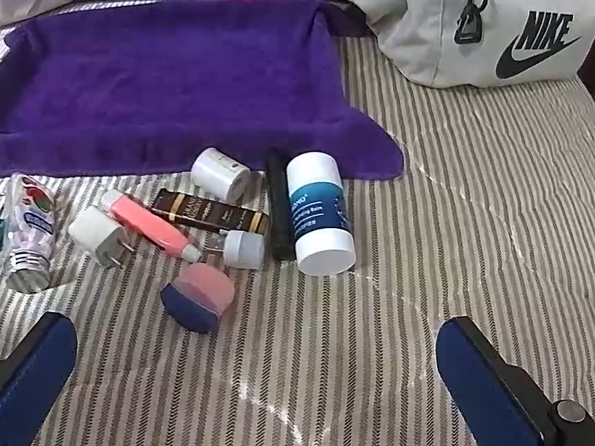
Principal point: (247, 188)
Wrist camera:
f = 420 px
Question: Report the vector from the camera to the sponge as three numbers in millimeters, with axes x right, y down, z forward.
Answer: (-34, 56, 234)

